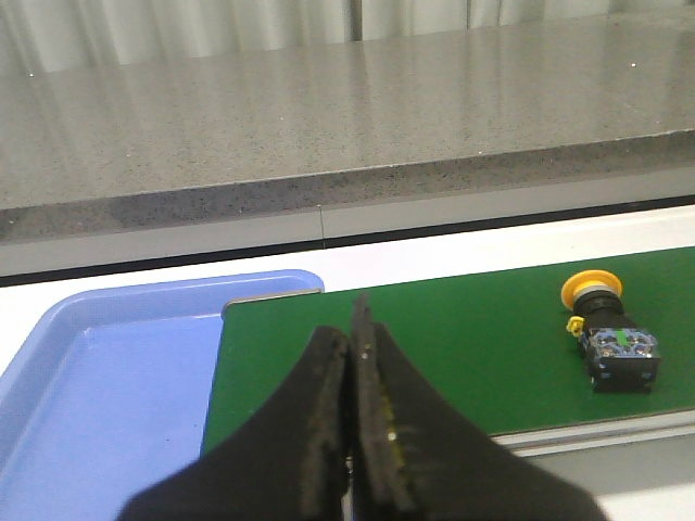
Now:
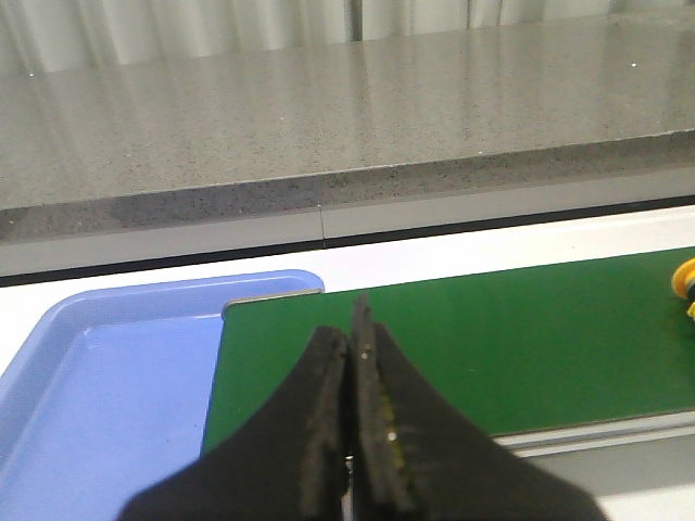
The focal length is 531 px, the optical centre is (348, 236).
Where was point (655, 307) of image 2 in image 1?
[653, 307]
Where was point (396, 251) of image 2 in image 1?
[396, 251]
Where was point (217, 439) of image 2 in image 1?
[217, 438]
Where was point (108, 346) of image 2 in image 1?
[107, 346]
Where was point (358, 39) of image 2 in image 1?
[358, 39]
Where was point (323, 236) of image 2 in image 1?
[322, 235]
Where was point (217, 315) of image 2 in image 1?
[217, 315]
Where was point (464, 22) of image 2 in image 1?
[464, 22]
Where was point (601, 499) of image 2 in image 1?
[600, 499]
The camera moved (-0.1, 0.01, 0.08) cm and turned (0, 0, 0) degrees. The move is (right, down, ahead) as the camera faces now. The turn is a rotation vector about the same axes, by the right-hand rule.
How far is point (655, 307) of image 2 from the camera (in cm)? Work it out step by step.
Match in image 1: (653, 307)
Lens distortion: small
With the camera's turn undone = (653, 307) rotated by (0, 0, 0) degrees = (653, 307)
Disparity in x = 653 − 655 = -2 px, too small to triangulate
Depth ≈ 37.5 cm
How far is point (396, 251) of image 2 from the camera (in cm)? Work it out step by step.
Match in image 1: (396, 251)
Lens distortion: small
With the camera's turn undone = (396, 251) rotated by (0, 0, 0) degrees = (396, 251)
Disparity in x = 396 − 396 = 0 px, too small to triangulate
Depth ≈ 59.5 cm
